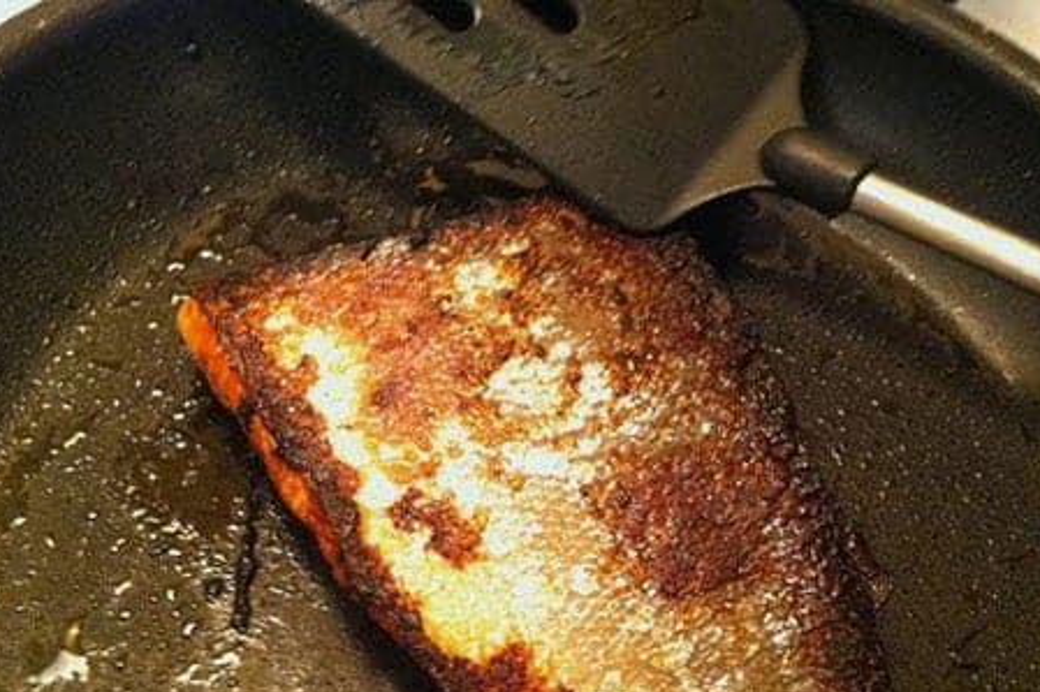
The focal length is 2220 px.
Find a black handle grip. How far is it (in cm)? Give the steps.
Location: (814, 170)
Endpoints: (763, 146), (858, 186)
Apparent size = sqrt((858 - 763)**2 + (186 - 146)**2) = 103 px
Real size ~ 2.3 cm
Depth = focal length * real size / apparent size = 2220 * 2.3 / 103 = 49.6 cm
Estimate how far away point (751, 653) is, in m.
0.46
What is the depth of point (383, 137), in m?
0.56
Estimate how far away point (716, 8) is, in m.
0.52
